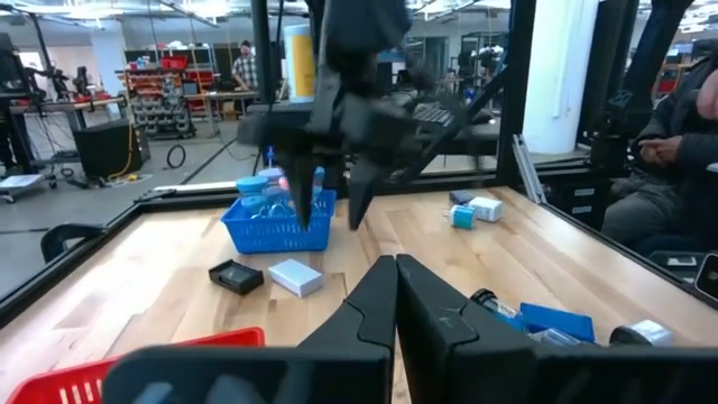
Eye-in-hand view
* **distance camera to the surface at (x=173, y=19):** 167.4 inches.
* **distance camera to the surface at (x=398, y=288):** 3.4 inches.
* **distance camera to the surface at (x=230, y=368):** 1.4 inches.
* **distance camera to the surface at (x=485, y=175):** 30.2 inches.
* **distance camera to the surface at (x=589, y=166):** 30.7 inches.
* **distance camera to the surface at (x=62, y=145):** 156.3 inches.
